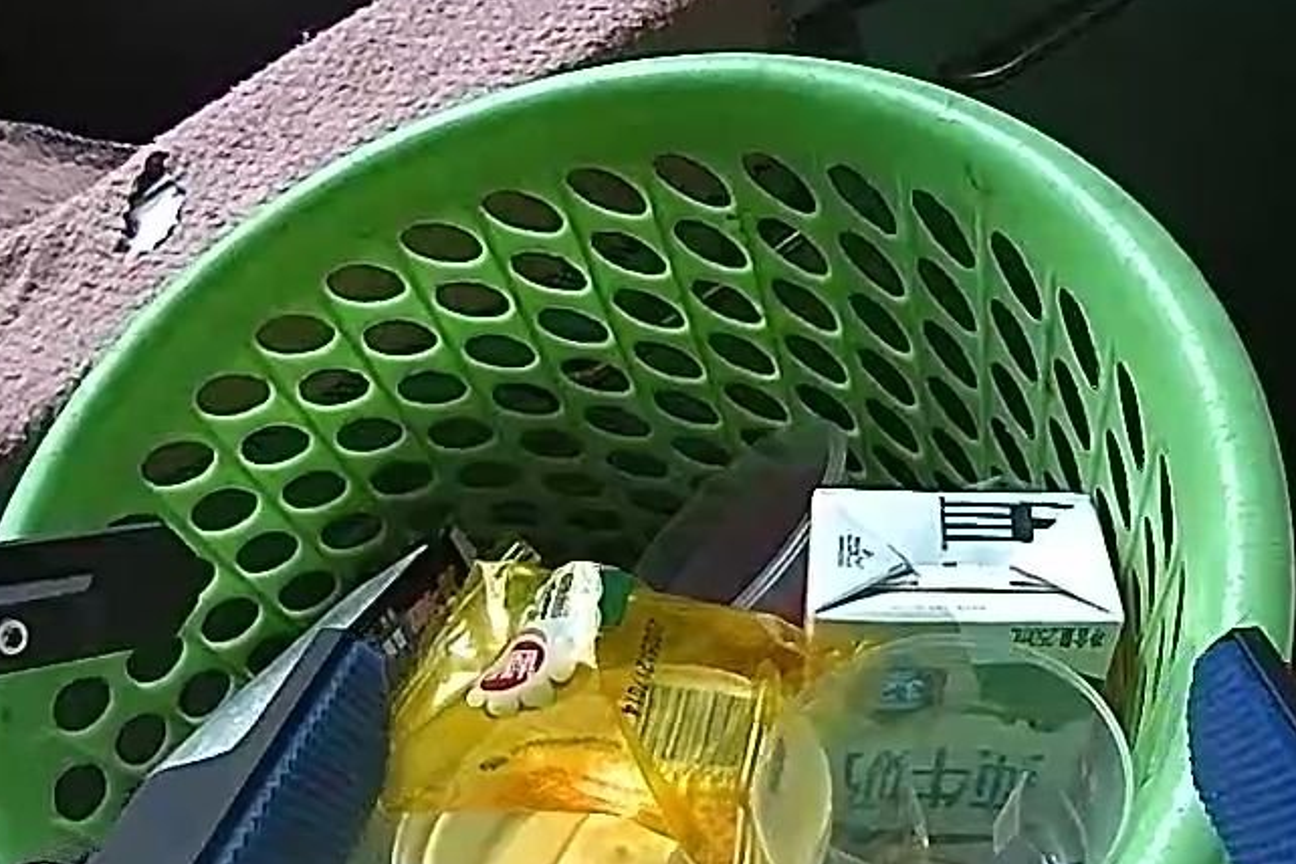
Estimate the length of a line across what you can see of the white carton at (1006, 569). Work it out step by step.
Actual size ≈ 6.6 cm
Edges: (810, 530), (1120, 593)
Size in pixels = √((1120 - 810)² + (593 - 530)²) = 316 px
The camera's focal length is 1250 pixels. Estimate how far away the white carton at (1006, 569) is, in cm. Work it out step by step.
Distance = focal length × actual size / size in pixels = 1250 × 6.6 / 316 = 26.1 cm
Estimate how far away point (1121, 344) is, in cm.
23.3
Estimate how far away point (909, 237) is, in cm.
29.4
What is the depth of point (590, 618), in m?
0.214
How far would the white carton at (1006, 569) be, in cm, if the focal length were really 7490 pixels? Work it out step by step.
Distance = focal length × actual size / size in pixels = 7490 × 6.6 / 316 = 156.4 cm
